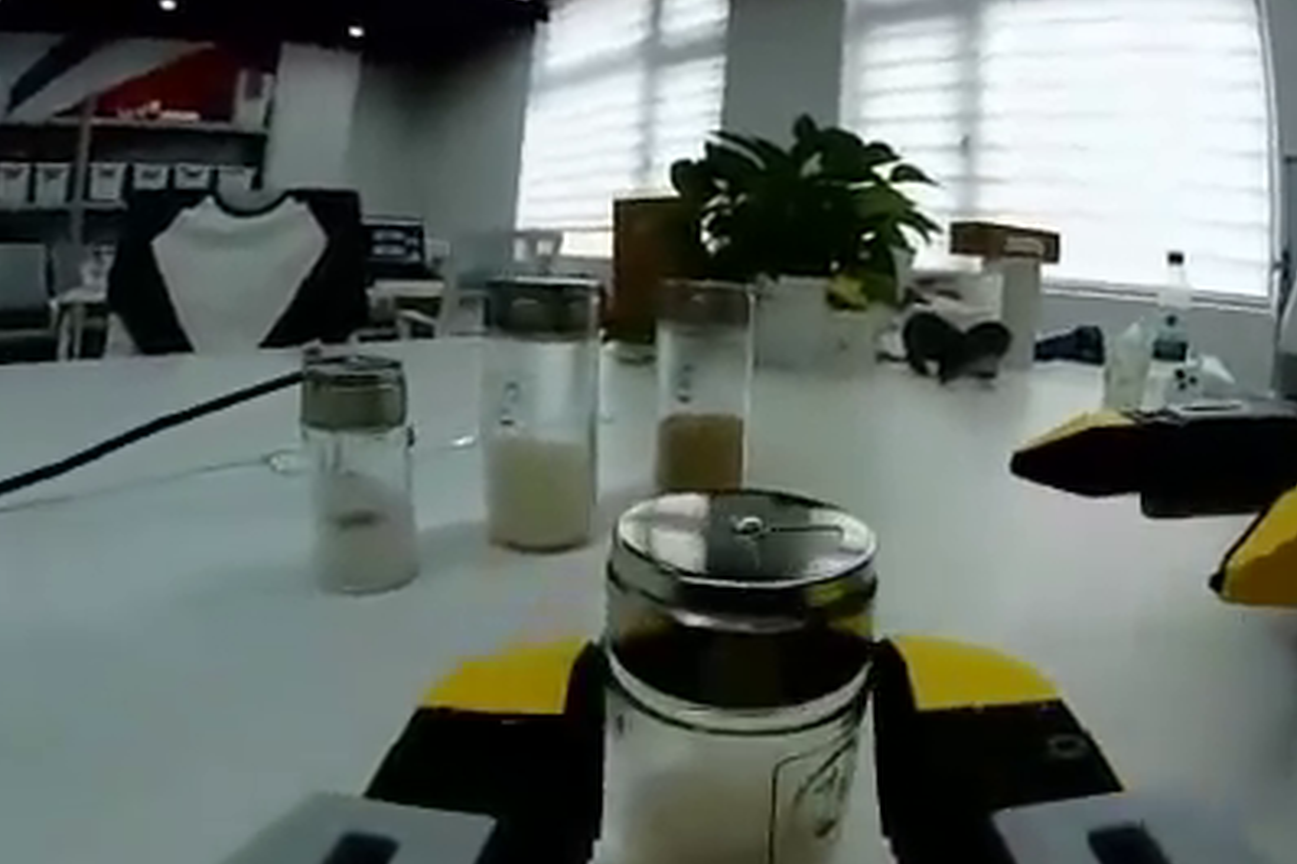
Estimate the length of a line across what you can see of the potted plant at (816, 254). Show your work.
True size ≈ 33.0 cm
Endpoints: (792, 138), (838, 355)
Apparent size = √((838 − 792)² + (355 − 138)²) = 222 px
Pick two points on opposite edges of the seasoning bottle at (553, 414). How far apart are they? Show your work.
True size ≈ 5.1 cm
Endpoints: (483, 414), (594, 414)
Apparent size = 594 − 483 = 111 px
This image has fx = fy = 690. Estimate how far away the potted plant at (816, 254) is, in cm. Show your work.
Distance from the camera = focal length × true size ÷ apparent size = 690 × 33.0 ÷ 222 = 102.6 cm
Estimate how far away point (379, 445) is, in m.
0.233
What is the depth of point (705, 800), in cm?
9.2
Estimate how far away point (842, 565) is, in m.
0.100
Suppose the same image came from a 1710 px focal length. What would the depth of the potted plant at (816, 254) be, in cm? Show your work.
Distance from the camera = focal length × true size ÷ apparent size = 1710 × 33.0 ÷ 222 = 254.2 cm
